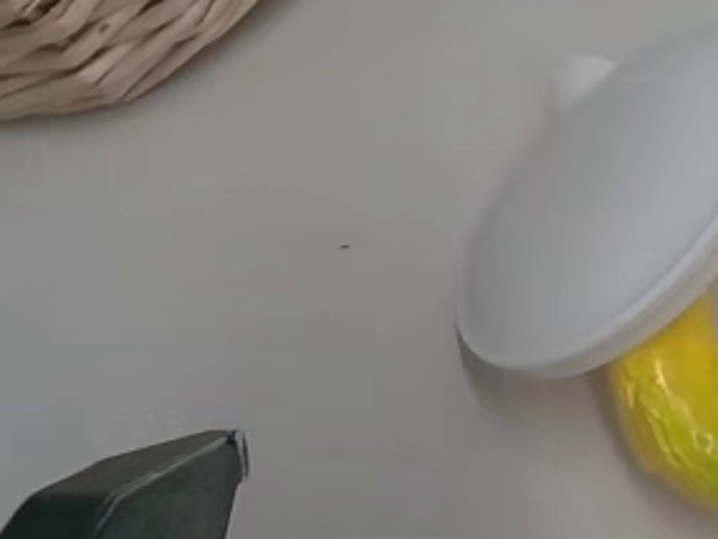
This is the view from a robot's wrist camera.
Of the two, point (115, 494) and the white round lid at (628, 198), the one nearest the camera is point (115, 494).
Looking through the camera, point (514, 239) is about 8.2 in away.
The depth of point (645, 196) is 7.0 in.
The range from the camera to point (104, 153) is 11.9 in.
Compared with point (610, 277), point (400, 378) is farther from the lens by 2.2 in.
